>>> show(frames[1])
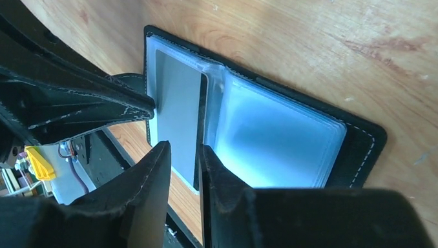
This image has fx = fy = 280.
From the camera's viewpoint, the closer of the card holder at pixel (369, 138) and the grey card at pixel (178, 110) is the card holder.
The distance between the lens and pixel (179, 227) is 282 millimeters.
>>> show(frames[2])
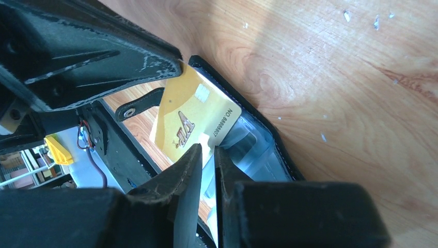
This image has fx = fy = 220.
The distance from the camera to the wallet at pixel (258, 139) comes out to 126 millimeters.
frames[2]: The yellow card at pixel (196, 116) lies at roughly 148 millimeters from the camera.
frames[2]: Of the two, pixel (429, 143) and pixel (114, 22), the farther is pixel (114, 22).
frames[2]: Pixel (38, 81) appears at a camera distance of 118 millimeters.
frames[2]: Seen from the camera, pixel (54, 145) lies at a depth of 675 millimeters.
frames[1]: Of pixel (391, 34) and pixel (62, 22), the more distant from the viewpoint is pixel (62, 22).
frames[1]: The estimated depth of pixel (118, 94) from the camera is 173 millimeters.
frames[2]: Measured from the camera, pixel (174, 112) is 160 millimeters away.
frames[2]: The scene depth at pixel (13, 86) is 112 millimeters.
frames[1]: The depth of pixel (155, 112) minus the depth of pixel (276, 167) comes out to 66 millimeters.
